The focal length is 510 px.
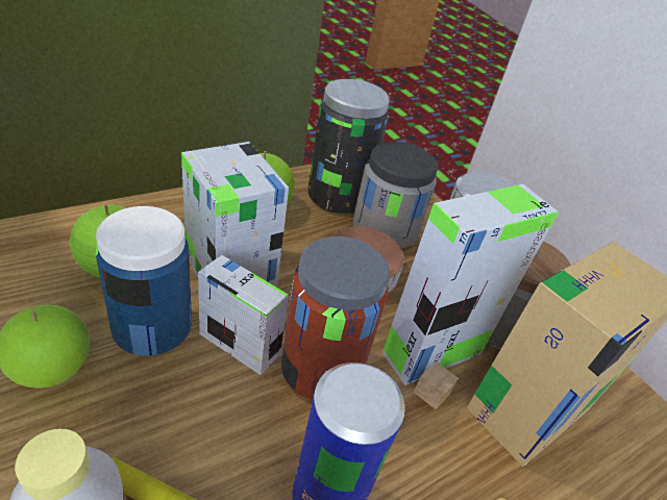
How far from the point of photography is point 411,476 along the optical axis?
40.3 centimetres

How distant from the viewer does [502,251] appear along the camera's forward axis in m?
0.390

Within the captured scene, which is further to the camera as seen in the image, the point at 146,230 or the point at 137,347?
the point at 137,347

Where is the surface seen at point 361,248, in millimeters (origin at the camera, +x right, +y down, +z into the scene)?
(21, -1, 397)

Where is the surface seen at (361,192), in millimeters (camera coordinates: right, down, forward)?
(32, -66, 591)

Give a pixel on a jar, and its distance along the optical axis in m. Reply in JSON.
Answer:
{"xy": [396, 191], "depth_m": 0.551}

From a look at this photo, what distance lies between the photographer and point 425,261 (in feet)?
1.310

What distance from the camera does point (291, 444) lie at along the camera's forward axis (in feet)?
1.338

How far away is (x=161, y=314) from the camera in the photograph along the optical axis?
41.4 centimetres

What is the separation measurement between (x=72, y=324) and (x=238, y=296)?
12.9cm

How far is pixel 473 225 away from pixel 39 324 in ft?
1.075

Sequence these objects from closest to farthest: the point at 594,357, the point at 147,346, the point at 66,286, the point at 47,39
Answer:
the point at 594,357, the point at 147,346, the point at 66,286, the point at 47,39

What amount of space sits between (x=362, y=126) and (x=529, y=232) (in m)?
0.242

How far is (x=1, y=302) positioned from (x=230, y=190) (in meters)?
0.240

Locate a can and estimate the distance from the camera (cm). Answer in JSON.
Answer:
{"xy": [348, 433], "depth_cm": 27.7}

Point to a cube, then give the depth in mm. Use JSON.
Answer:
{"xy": [436, 384], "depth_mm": 443}

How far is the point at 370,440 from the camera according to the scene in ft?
0.910

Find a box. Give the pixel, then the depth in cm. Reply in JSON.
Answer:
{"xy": [569, 348], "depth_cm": 35.2}

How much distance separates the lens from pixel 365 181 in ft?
1.889

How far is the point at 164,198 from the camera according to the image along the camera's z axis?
617mm
